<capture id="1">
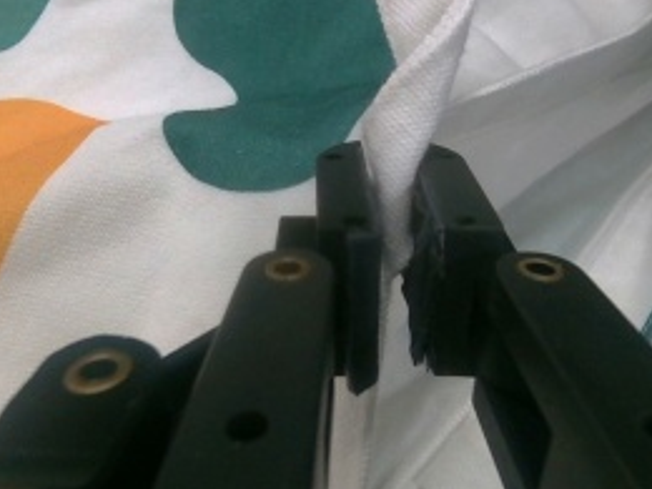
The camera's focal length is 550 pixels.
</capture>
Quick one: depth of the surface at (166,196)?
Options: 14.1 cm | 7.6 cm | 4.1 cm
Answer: 14.1 cm
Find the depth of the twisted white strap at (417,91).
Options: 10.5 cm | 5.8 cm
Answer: 10.5 cm
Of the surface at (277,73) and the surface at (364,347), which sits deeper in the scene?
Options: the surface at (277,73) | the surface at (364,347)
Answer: the surface at (277,73)
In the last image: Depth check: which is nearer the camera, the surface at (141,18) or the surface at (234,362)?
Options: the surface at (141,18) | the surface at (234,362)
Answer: the surface at (234,362)
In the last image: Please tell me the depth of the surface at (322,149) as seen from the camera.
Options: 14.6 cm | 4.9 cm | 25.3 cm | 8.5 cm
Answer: 14.6 cm
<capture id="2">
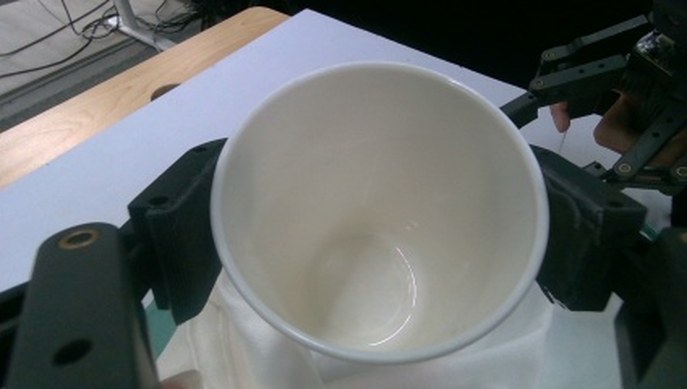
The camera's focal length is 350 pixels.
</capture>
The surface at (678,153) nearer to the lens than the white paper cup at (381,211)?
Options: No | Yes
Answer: No
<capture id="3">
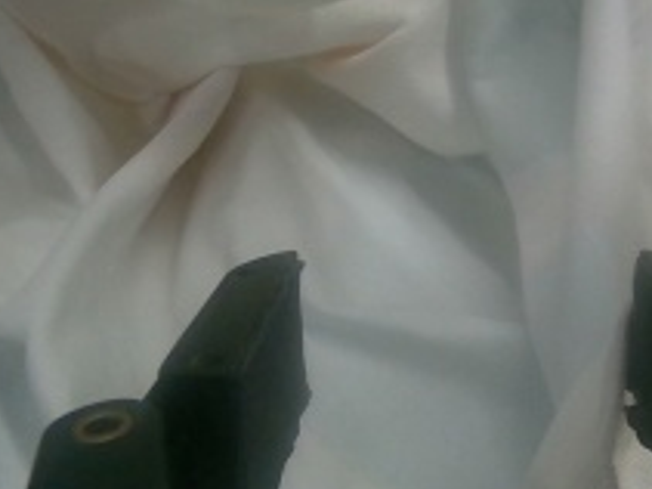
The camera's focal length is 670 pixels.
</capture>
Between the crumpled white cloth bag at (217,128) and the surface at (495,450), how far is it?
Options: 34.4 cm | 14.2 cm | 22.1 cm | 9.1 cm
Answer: 14.2 cm
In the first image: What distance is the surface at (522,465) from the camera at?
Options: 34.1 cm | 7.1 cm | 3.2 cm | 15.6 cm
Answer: 7.1 cm
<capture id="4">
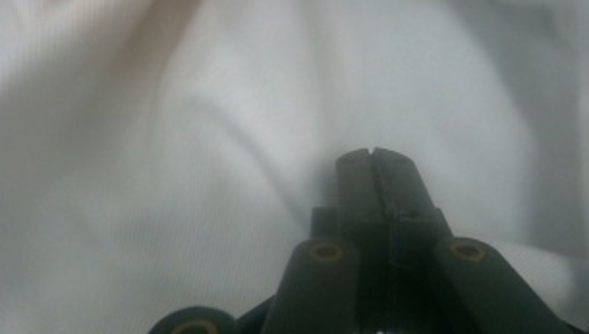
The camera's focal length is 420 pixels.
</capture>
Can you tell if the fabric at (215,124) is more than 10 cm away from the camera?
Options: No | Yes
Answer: Yes
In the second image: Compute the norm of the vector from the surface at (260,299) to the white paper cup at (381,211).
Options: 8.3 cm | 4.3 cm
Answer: 8.3 cm
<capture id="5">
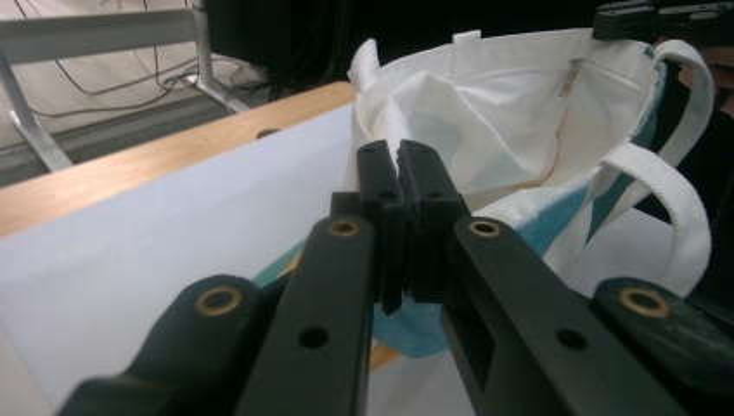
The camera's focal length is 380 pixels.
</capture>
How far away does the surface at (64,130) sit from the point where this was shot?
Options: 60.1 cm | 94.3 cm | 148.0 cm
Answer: 148.0 cm
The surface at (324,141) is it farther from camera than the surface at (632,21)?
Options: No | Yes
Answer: Yes
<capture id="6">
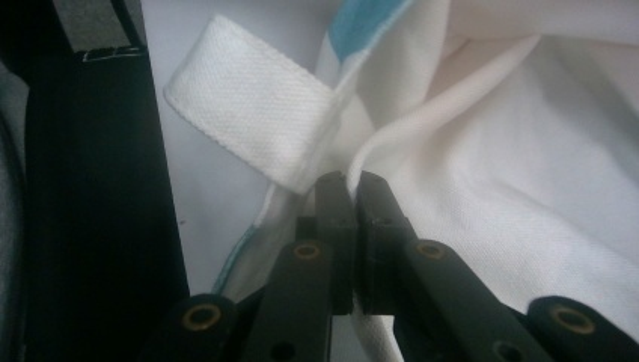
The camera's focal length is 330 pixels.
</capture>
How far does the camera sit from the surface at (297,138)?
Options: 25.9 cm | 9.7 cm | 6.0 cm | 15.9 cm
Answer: 9.7 cm
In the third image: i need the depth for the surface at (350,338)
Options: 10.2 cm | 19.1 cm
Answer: 19.1 cm
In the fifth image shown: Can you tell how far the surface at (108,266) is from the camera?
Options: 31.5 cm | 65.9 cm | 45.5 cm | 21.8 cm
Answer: 31.5 cm
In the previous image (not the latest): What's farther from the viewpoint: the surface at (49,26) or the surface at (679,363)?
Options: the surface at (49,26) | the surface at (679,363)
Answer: the surface at (49,26)
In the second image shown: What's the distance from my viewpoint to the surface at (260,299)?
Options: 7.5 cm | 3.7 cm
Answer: 7.5 cm
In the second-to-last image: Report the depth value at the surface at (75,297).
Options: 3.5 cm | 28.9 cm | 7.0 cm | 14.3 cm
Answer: 28.9 cm
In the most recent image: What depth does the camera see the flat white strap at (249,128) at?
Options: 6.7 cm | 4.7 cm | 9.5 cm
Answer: 9.5 cm
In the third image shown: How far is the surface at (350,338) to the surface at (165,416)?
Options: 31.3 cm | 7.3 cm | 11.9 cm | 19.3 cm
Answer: 11.9 cm
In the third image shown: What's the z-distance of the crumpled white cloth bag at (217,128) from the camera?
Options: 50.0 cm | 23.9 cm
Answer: 23.9 cm
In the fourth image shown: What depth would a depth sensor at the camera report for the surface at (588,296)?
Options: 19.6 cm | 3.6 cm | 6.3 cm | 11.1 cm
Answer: 11.1 cm
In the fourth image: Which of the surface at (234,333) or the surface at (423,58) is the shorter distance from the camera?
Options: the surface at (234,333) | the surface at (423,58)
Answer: the surface at (234,333)
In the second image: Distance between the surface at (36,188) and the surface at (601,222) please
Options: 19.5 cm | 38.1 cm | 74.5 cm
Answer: 38.1 cm
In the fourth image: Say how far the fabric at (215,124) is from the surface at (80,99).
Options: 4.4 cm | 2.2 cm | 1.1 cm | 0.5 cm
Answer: 4.4 cm
